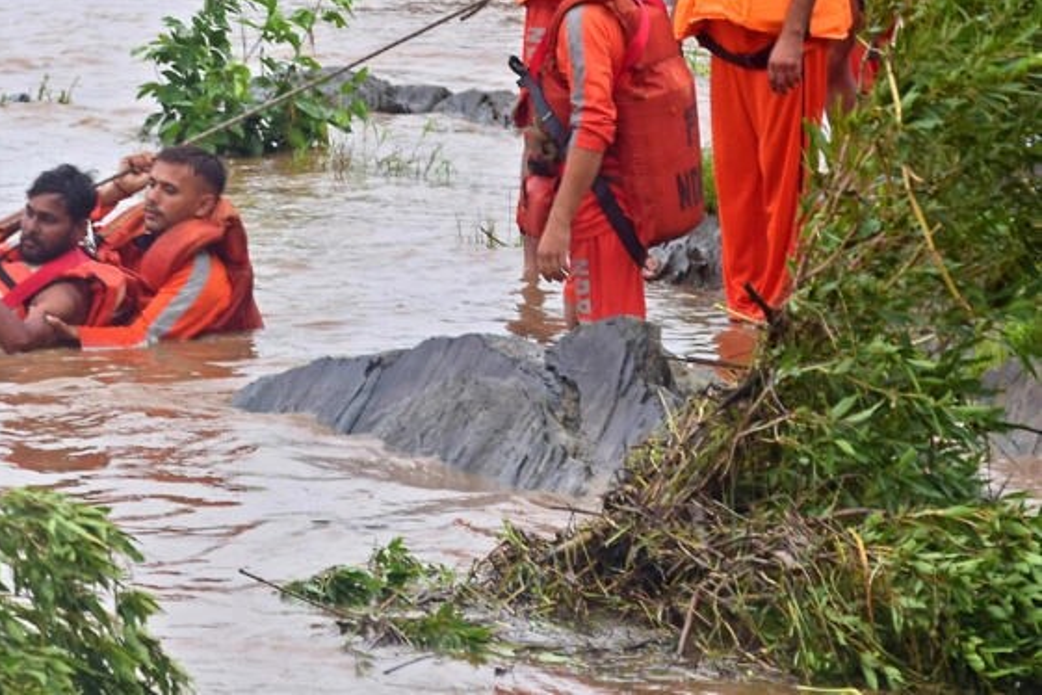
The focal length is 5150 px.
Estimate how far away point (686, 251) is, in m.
19.078
